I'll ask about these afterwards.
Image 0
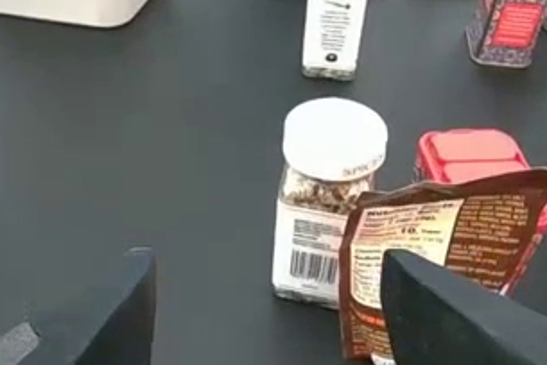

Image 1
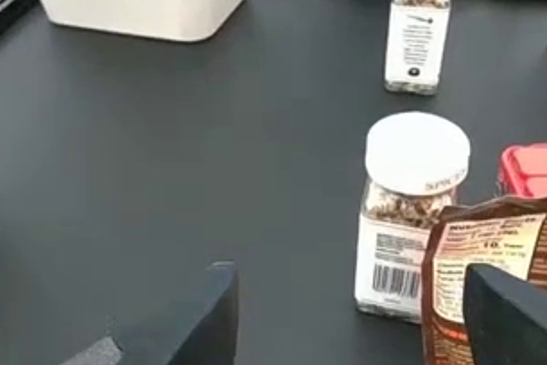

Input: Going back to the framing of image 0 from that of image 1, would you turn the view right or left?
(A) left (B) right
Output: (B) right
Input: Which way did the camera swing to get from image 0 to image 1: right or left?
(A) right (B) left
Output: (B) left
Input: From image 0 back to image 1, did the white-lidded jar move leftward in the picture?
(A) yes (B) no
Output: (B) no
